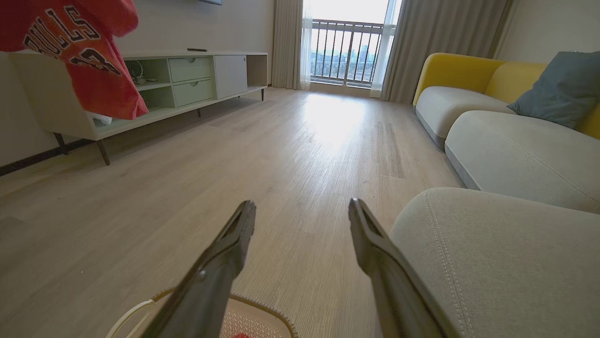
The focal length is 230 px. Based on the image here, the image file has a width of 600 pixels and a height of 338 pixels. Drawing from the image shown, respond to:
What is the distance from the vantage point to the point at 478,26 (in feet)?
9.210

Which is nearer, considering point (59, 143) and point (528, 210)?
point (528, 210)

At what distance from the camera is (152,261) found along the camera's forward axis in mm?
687

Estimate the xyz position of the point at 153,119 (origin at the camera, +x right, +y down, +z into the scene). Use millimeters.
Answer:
(-840, -291, 1336)

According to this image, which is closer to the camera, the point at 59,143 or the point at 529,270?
the point at 529,270

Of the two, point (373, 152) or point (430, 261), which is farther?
point (373, 152)

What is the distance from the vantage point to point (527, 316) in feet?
0.759

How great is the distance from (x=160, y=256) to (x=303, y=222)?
18.93 inches

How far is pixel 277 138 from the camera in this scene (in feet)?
5.473

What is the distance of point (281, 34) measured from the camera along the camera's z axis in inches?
132.69

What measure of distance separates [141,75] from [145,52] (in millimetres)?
136

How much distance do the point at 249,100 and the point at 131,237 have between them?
2221mm

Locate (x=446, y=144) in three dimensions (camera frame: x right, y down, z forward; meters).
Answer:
(0.945, -0.167, 1.490)

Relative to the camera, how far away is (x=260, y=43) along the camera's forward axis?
123.55 inches

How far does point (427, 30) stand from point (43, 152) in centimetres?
388.7

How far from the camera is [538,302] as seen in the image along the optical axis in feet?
0.792

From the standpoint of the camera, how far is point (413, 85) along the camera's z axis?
3.250 metres

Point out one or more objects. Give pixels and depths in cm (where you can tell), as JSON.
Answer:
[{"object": "yellow-backed sofa", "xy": [459, 89]}, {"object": "TV cabinet", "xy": [187, 80], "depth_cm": 152.0}, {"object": "blue-grey cushion", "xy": [558, 89], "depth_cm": 118.6}]
